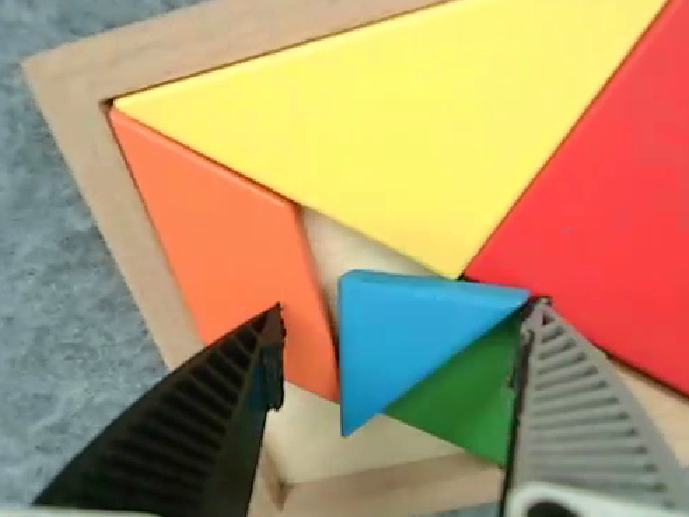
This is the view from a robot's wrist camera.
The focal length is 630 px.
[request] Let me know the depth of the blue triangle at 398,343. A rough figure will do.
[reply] It's 12 centimeters away.
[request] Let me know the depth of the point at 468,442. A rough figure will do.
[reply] It's 14 centimeters away.
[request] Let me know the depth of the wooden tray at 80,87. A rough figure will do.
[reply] It's 10 centimeters away.
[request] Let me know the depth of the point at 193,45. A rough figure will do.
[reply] It's 10 centimeters away.
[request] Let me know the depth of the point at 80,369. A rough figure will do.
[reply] It's 14 centimeters away.
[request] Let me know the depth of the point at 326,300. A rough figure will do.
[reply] It's 13 centimeters away.
